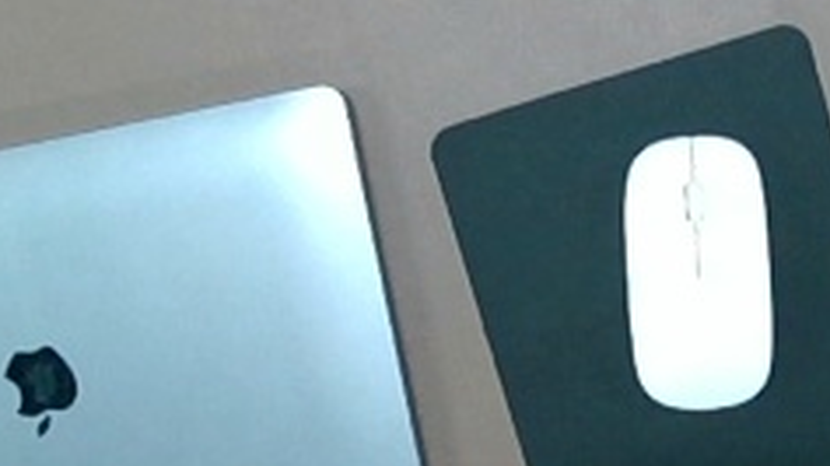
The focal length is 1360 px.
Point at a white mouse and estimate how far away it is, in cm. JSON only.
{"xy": [698, 225], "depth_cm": 56.2}
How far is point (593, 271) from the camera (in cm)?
56.9
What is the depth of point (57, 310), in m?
0.57
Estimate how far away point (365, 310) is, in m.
0.57
